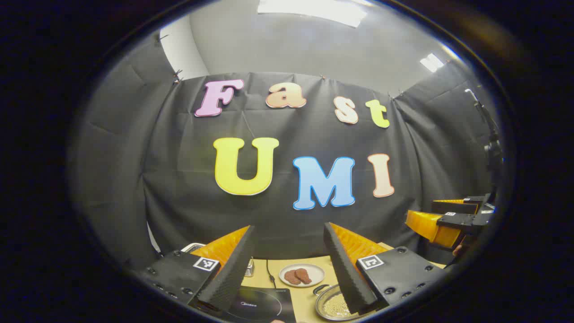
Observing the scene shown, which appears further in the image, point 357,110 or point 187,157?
point 357,110

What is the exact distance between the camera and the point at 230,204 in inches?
24.11

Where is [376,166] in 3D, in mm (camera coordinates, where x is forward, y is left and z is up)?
(724, -530, -24)

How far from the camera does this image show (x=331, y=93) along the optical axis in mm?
887

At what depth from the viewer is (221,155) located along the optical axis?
0.654m

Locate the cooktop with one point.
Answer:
(260, 304)

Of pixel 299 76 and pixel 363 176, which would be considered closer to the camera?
pixel 363 176

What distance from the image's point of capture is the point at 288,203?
64.9 cm

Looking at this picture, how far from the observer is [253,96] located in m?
0.811

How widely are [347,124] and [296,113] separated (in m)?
0.324

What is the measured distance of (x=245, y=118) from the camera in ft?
2.440

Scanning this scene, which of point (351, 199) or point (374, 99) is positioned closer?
point (351, 199)

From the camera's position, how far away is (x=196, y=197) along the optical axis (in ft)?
1.928

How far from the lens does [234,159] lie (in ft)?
2.161

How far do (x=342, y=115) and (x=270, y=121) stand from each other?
456mm

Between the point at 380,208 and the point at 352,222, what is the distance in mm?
211

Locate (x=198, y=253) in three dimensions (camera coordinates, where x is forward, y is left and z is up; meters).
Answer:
(0.075, 0.069, -0.081)

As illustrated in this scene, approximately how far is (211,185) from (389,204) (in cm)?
100.2
